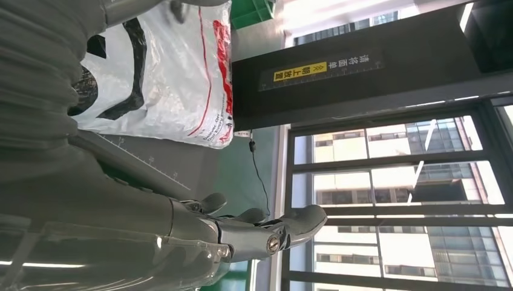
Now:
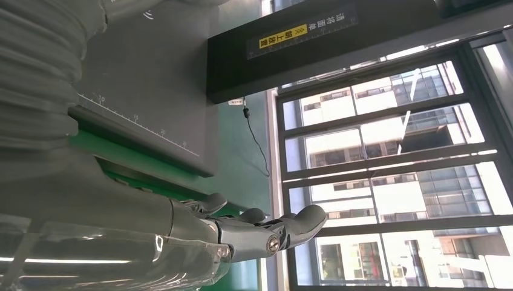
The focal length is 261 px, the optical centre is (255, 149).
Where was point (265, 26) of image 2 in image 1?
[283, 59]
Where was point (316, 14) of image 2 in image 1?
[339, 53]
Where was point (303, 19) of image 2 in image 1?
[324, 57]
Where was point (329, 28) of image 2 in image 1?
[351, 68]
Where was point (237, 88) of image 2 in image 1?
[244, 119]
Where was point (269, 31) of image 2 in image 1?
[286, 64]
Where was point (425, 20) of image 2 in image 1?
[459, 73]
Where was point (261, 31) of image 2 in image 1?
[277, 64]
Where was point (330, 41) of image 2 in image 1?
[350, 83]
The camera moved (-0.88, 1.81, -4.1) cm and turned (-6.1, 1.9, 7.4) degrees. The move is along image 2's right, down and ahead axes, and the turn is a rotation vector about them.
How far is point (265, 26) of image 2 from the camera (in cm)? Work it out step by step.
In image 1: (283, 59)
Lens distortion: small
Corrected for the turn = (283, 59) rotated by (6.1, -1.9, -7.4) degrees = (261, 24)
Shift in x = 261 - 265 = -4 px, too small to triangulate
Estimated depth ≈ 45.9 cm
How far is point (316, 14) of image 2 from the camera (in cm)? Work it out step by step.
In image 1: (339, 53)
Lens distortion: small
Corrected for the turn = (339, 53) rotated by (6.1, -1.9, -7.4) degrees = (318, 11)
Shift in y = 11 - 14 = -3 px, too small to triangulate
Estimated depth ≈ 41.9 cm
